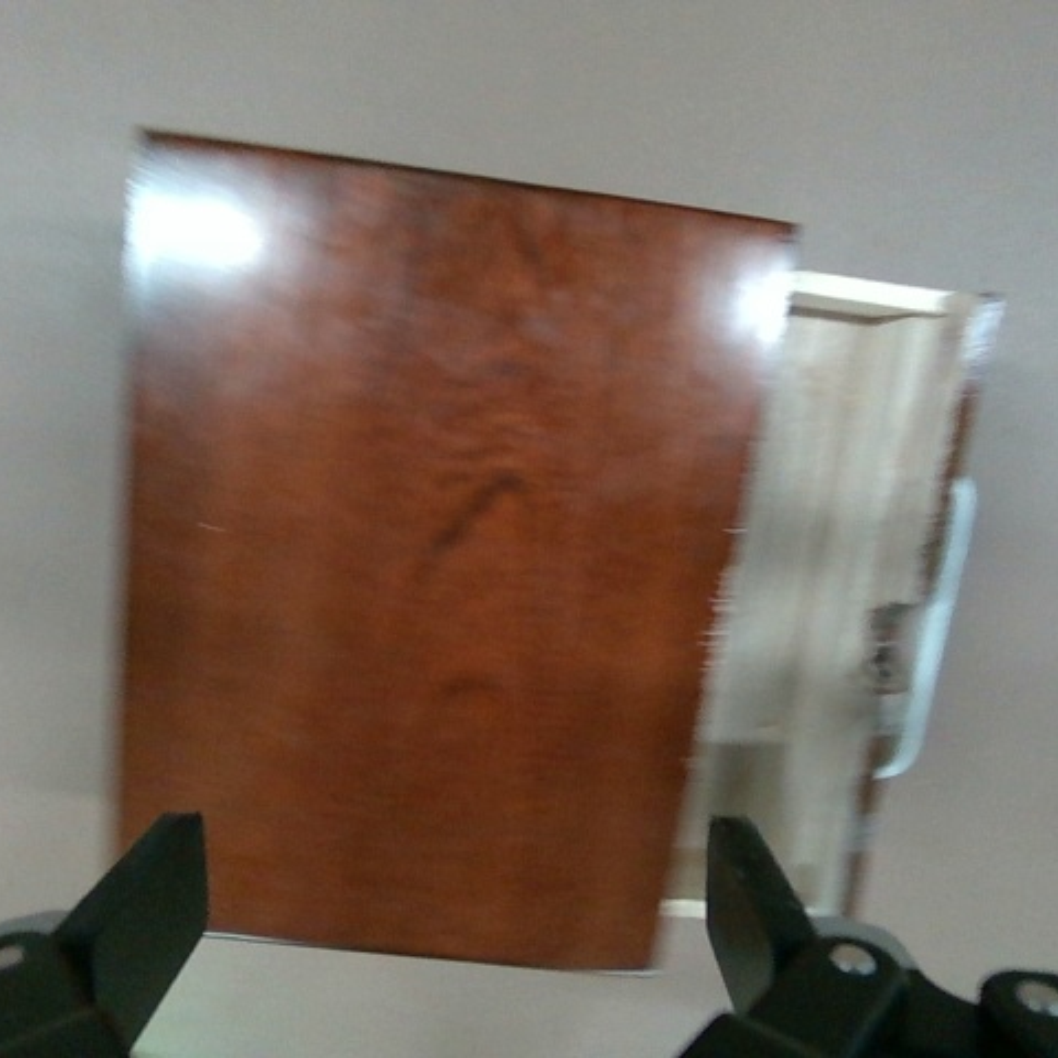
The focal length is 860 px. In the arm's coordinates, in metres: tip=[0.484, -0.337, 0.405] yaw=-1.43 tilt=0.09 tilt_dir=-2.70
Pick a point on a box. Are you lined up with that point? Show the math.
Box: at (437, 554)
Spot straight below the gripper: (472, 604)
Error right in the image ≈ -0.013 m
Error up in the image ≈ 0.021 m
Image right, in the arm's axes = (cos(yaw), sin(yaw)) = (cos(-1.43), sin(-1.43)) = (0.140, -0.990)
Image up, in the arm's axes = (-sin(yaw), cos(yaw)) = (0.990, 0.140)
Move = error right × image right + error up × image up = -0.013 × (0.140, -0.990) + 0.021 × (0.990, 0.140) = (0.019, 0.016) m
New position = tip + move = (0.484, -0.337) + (0.019, 0.016) = (0.503, -0.321) m
Distance to move = √(0.019² + 0.016²) = 0.025 m
Lined up (within 0.02 m)? 0.025 ≥ 0.02, so no
